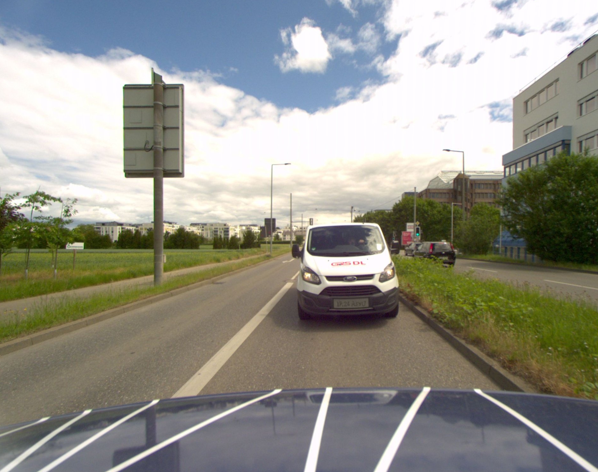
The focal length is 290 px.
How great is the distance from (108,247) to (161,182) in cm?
7433

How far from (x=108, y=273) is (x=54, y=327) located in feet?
53.1

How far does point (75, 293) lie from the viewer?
1446cm

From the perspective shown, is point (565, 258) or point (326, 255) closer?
point (326, 255)

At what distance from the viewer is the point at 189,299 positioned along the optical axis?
30.4 feet

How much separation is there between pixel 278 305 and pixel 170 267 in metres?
18.8

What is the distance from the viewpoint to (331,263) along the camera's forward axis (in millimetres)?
5516

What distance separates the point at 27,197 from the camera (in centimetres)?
1838

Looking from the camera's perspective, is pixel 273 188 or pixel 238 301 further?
pixel 273 188

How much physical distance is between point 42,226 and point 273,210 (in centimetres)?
1849

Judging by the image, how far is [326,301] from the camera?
4987 millimetres

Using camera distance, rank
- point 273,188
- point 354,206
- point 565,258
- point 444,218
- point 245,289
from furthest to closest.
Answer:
point 444,218 → point 354,206 → point 273,188 → point 565,258 → point 245,289

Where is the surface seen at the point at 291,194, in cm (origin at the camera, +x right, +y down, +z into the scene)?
(-94, -787, 5656)

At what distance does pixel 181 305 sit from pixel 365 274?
18.6ft

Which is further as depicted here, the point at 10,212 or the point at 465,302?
the point at 10,212

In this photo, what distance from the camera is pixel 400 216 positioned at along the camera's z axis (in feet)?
239

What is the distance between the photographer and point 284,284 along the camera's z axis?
11468 millimetres

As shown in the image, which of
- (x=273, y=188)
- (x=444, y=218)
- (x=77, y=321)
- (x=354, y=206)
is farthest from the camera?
(x=444, y=218)

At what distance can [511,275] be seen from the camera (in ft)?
39.2

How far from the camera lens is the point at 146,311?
7.74 m

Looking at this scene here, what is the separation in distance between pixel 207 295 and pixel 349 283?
641 cm

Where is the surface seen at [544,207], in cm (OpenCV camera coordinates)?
(1303, -150, 1394)

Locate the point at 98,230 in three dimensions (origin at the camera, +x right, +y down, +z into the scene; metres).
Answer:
(-47.72, -1.21, 76.06)
